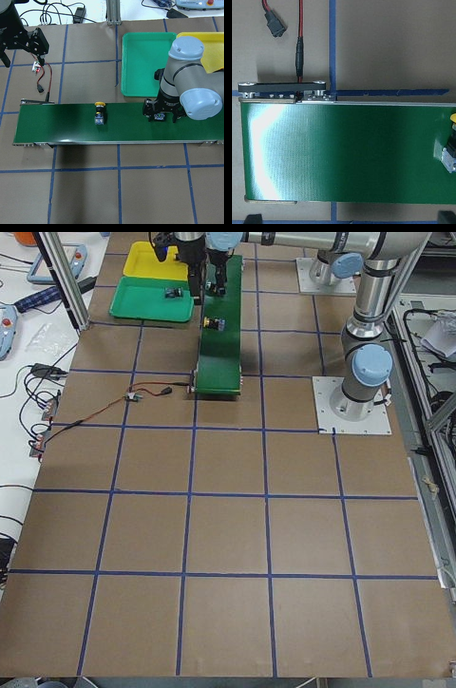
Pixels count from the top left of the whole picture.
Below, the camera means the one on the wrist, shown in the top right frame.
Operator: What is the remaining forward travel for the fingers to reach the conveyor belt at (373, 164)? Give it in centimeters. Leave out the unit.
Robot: 25.0
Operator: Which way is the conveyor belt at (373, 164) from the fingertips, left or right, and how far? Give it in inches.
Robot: right 2.2
